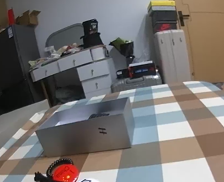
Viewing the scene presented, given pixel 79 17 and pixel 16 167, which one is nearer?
pixel 16 167

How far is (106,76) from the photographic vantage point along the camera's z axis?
5.989 feet

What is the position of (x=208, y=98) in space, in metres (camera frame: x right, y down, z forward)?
(0.266, 0.008, 0.420)

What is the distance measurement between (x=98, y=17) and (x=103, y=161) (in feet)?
7.148

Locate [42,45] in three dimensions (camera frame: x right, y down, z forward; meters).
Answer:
(-1.043, -0.732, 2.335)

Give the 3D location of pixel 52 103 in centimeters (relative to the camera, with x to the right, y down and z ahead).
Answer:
(-80.2, 13.8, 219.6)

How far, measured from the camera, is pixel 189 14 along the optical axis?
191.4cm

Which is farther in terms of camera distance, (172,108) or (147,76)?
(147,76)

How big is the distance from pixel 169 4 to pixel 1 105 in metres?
2.523

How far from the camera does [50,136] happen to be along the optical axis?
30.1 centimetres

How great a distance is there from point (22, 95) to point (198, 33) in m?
2.413

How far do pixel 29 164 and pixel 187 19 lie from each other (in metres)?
2.277

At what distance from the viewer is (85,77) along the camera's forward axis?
1.859 m

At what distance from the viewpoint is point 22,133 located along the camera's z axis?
537mm

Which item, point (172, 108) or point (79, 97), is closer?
point (172, 108)

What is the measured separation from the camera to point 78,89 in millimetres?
2171

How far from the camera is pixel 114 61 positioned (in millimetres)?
2178

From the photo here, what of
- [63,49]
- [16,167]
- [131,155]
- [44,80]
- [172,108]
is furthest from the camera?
[44,80]

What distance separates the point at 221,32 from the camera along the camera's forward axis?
186.9 cm

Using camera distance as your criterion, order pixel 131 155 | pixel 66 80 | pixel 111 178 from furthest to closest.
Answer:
pixel 66 80, pixel 131 155, pixel 111 178

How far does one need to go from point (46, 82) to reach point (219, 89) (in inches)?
83.25

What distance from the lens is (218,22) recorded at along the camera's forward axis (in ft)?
6.053

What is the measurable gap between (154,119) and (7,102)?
7.790ft
